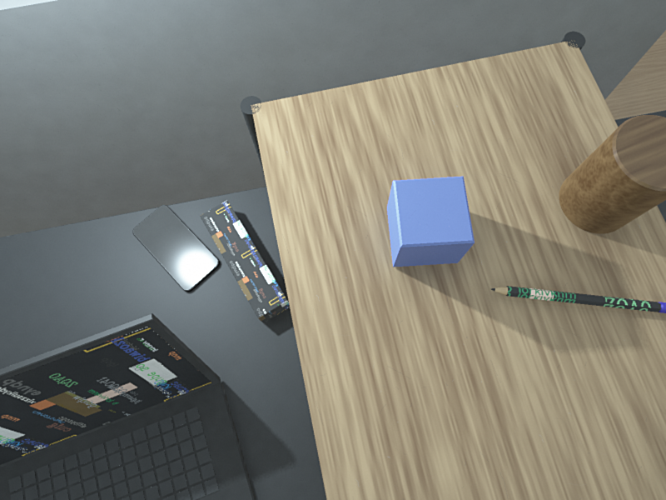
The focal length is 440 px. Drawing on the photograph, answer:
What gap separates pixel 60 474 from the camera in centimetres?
59.8

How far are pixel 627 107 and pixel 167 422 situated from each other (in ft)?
5.76

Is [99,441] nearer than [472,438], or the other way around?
[472,438]

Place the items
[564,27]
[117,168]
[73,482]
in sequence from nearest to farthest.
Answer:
1. [73,482]
2. [564,27]
3. [117,168]

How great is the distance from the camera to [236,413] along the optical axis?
0.63m

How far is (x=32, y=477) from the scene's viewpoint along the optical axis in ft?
1.96

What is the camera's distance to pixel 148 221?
0.72 meters

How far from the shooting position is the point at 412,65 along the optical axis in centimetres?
92.7

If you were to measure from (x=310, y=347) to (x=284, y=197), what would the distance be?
0.406 ft

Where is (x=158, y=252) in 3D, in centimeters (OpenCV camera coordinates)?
(-27.4, 0.3, 69.9)

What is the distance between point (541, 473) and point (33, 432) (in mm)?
581

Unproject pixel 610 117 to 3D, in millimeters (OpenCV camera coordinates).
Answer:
(237, -113, 380)

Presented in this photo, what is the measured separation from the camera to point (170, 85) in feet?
2.77

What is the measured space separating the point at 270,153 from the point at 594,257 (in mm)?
271

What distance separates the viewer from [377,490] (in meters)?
0.29

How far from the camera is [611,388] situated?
0.31 meters

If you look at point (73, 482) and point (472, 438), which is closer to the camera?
point (472, 438)

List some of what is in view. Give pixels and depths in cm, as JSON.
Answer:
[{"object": "pencil", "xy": [582, 298], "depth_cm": 32.5}, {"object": "phone", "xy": [176, 247], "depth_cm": 70.0}, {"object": "box", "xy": [245, 262], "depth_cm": 65.4}, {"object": "cube", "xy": [429, 222], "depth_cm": 30.1}]
